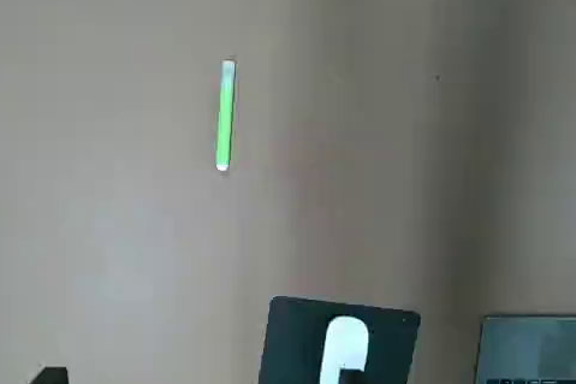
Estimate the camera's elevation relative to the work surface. about 60.2 centimetres
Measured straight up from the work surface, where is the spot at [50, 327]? about 0.0 centimetres
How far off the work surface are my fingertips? about 45.8 centimetres
